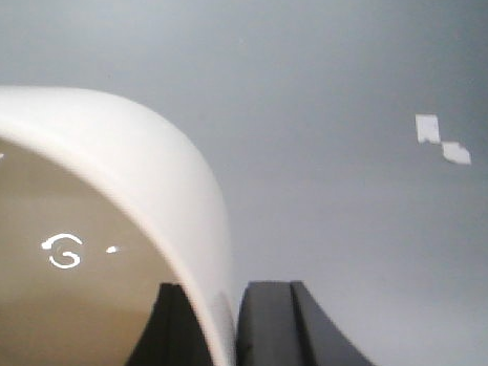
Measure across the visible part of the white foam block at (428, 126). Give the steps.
True size ≈ 7.3 cm
Endpoints: (428, 114), (428, 142)
Size in the image = 142 - 114 = 28 px
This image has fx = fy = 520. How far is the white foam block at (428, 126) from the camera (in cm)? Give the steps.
Distance from the camera = focal length * true size / size in the image = 520 * 7.3 / 28 = 135.6 cm
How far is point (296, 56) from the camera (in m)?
1.396
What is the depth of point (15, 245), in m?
0.164
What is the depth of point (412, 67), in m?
1.357
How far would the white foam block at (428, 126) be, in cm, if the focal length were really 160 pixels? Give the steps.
Distance from the camera = focal length * true size / size in the image = 160 * 7.3 / 28 = 41.7 cm
